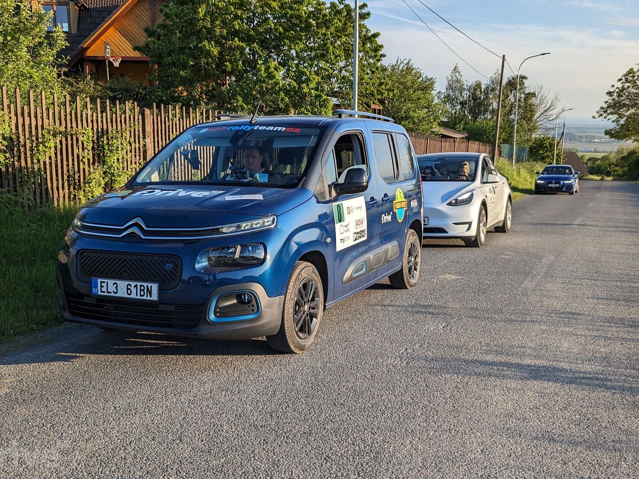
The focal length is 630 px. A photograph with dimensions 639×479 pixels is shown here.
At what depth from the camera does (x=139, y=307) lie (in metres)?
4.43

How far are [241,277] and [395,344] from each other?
5.38 feet

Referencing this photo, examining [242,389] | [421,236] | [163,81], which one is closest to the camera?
[242,389]

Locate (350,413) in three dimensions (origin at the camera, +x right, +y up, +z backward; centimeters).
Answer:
(19, -106, -386)

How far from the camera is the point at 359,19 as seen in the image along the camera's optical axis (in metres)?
24.6

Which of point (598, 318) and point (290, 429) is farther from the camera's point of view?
point (598, 318)

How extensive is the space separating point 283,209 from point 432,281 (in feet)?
12.5

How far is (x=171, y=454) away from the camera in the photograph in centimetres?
328

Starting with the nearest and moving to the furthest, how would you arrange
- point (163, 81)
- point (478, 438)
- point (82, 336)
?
point (478, 438) < point (82, 336) < point (163, 81)

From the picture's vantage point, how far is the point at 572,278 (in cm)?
832

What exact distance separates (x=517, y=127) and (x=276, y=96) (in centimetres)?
4893

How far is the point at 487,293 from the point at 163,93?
680 inches

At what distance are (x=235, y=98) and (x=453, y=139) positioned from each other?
1700cm

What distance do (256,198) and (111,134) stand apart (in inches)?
252

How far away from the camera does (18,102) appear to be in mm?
8594

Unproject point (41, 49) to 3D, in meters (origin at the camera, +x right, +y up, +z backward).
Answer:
(-6.95, 4.75, -15.80)

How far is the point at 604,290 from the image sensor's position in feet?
25.0

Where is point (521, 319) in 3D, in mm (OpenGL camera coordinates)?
(1967, -779, -6187)

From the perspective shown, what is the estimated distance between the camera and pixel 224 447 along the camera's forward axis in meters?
3.38

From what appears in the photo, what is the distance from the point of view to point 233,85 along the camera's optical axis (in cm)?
2095

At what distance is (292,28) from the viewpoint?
22.2 meters

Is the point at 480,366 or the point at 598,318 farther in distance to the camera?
the point at 598,318

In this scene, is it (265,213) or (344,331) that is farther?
(344,331)
